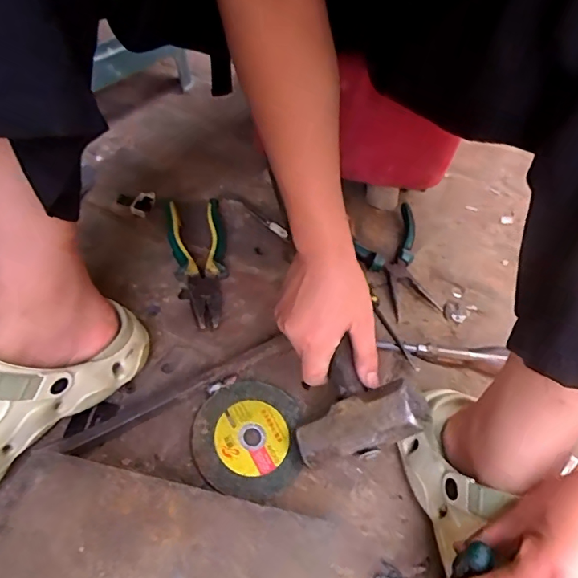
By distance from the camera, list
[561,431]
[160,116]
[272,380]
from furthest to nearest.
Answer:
[160,116], [272,380], [561,431]

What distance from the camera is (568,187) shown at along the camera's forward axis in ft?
0.767

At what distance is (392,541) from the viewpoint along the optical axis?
40.1 centimetres

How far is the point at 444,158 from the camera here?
0.583 meters

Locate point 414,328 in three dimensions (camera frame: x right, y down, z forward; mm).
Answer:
(146, 46, 555)

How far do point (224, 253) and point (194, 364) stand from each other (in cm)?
15.2

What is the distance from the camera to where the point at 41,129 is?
0.251 m

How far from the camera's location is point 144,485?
34.8cm

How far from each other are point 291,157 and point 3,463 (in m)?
0.324

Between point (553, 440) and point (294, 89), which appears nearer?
point (553, 440)

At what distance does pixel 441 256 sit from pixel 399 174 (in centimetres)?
12.2

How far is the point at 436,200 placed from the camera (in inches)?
27.44

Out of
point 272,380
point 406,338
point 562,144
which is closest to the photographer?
point 562,144

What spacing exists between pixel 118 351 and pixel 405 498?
0.287m

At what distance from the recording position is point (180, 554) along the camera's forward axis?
1.064ft

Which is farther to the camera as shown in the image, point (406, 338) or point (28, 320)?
point (406, 338)

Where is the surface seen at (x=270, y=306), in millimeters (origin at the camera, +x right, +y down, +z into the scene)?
(-21, 19, 535)

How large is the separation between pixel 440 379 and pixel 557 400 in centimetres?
21.8

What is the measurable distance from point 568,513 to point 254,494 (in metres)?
0.233

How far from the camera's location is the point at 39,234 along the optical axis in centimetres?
32.8

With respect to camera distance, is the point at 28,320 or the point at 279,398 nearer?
the point at 28,320

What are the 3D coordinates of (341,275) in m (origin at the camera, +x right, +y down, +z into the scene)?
(0.045, -0.012, 0.407)

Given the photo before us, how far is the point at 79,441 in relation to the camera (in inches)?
15.78
